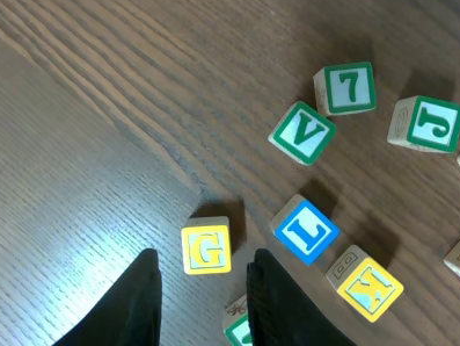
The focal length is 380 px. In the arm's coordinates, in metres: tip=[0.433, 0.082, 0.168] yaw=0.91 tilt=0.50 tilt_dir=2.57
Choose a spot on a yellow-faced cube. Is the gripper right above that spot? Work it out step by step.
Yellow-faced cube: at (204, 233)
Where the gripper would land: (211, 195)
Gap right in the picture ≈ -0.004 m
Gap up in the picture ≈ -0.021 m
Picture right, in the arm's axes = (cos(yaw), sin(yaw)) = (cos(0.91), sin(0.91)) = (0.614, 0.790)
Picture up, in the arm's axes = (-sin(yaw), cos(yaw)) = (-0.790, 0.614)
Move = gap right × picture right + gap up × picture up = -0.004 × (0.614, 0.790) + (-0.021) × (-0.790, 0.614) = (0.014, -0.016) m
Goal = tip + move = (0.433, 0.082) + (0.014, -0.016) = (0.447, 0.066) m
Length of the move = √(0.014² + (-0.016)²) = 0.021 m
Lined up (within 0.02 m)? 0.021 ≥ 0.02, so no
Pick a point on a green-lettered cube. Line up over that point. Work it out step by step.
Green-lettered cube: at (302, 135)
Where the gripper would land: (211, 195)
Gap right in the picture ≈ 0.057 m
Gap up in the picture ≈ 0.042 m
Picture right, in the arm's axes = (cos(yaw), sin(yaw)) = (cos(0.91), sin(0.91)) = (0.614, 0.790)
Picture up, in the arm's axes = (-sin(yaw), cos(yaw)) = (-0.790, 0.614)
Move = gap right × picture right + gap up × picture up = 0.057 × (0.614, 0.790) + 0.042 × (-0.790, 0.614) = (0.002, 0.071) m
Goal = tip + move = (0.433, 0.082) + (0.002, 0.071) = (0.435, 0.153) m
Length of the move = √(0.002² + 0.071²) = 0.071 m
Already lined up (within 0.02 m)? 0.071 ≥ 0.02, so no
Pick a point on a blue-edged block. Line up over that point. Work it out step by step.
Blue-edged block: at (305, 230)
Where the gripper would land: (211, 195)
Gap right in the picture ≈ 0.059 m
Gap up in the picture ≈ -0.017 m
Picture right, in the arm's axes = (cos(yaw), sin(yaw)) = (cos(0.91), sin(0.91)) = (0.614, 0.790)
Picture up, in the arm's axes = (-sin(yaw), cos(yaw)) = (-0.790, 0.614)
Move = gap right × picture right + gap up × picture up = 0.059 × (0.614, 0.790) + (-0.017) × (-0.790, 0.614) = (0.050, 0.036) m
Goal = tip + move = (0.433, 0.082) + (0.050, 0.036) = (0.483, 0.118) m
Length of the move = √(0.050² + 0.036²) = 0.062 m
Already lined up (within 0.02 m)? 0.062 ≥ 0.02, so no
